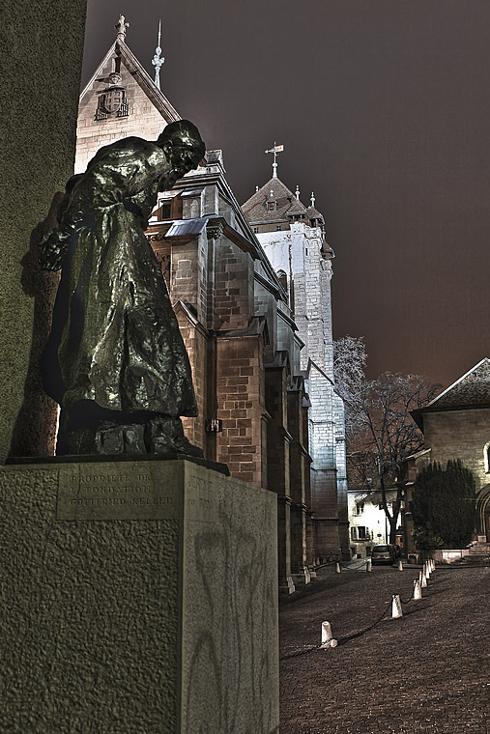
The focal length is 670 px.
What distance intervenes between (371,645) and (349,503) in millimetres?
48014

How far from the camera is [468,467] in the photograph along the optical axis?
37967 mm

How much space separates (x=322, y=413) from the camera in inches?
1544

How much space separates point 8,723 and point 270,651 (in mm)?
1349

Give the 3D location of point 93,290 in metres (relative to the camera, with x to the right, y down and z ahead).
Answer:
(-0.69, -0.35, 3.05)

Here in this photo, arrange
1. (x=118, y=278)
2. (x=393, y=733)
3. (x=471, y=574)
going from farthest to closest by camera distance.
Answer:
(x=471, y=574), (x=393, y=733), (x=118, y=278)

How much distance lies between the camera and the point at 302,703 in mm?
6540

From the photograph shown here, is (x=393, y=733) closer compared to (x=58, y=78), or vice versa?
(x=58, y=78)

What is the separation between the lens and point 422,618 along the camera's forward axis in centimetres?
1220

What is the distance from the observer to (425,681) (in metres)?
7.39

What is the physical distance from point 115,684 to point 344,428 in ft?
133

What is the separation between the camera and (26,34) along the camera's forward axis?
11.8 feet

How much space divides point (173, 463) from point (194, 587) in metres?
0.46

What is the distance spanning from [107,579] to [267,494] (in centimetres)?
132

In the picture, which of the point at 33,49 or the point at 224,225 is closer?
the point at 33,49

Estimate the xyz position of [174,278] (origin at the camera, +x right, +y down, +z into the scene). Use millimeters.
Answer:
(-1926, -2414, 18373)

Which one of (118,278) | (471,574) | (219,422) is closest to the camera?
(118,278)

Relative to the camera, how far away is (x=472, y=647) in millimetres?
9352

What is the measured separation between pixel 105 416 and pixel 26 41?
214 centimetres

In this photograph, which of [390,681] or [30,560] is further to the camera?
[390,681]

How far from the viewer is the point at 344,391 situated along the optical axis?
156 feet

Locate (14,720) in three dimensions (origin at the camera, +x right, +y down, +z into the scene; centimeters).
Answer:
(-83, 128, 245)

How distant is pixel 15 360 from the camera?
328 centimetres
